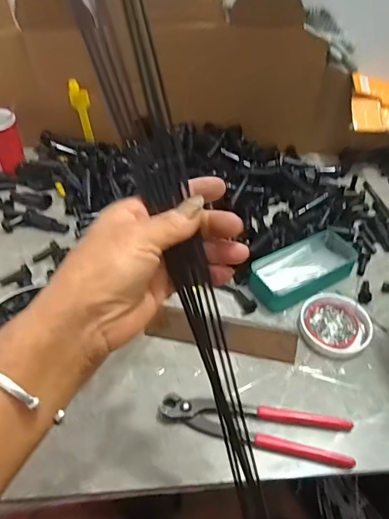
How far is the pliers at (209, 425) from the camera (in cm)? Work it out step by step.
Edges: (157, 418), (352, 457)
True size across the line of sight ≈ 20.5 cm
Size in pixels = √((352 − 157)² + (457 − 418)²) = 199 px
Focal length ≈ 410 px
Distance = focal length × true size ÷ size in pixels = 410 × 20.5 ÷ 199 = 42.2 cm
